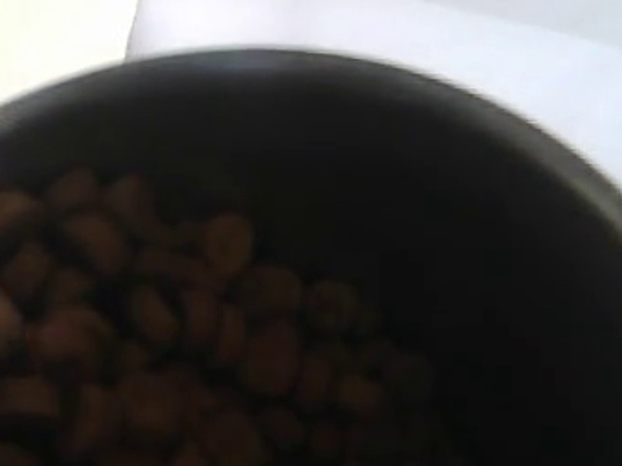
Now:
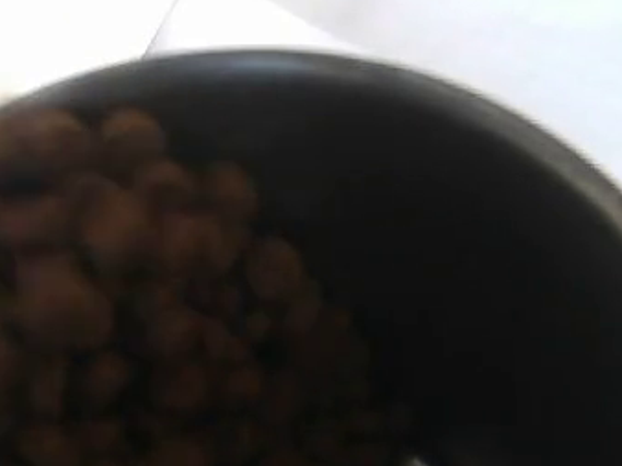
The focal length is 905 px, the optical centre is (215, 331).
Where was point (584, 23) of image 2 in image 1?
out of view
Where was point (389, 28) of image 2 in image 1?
out of view
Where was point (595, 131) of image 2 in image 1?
out of view
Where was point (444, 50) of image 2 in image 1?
out of view
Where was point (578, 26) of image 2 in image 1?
out of view
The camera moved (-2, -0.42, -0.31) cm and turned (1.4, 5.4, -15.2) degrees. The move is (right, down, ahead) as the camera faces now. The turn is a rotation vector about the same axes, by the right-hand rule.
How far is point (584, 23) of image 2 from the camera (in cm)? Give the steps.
Same point in image 1: out of view, so can't triangulate
Estimated depth ~ 55.8 cm
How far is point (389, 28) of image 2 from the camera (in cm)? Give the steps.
Same point in image 1: out of view, so can't triangulate
Estimated depth ~ 58.7 cm
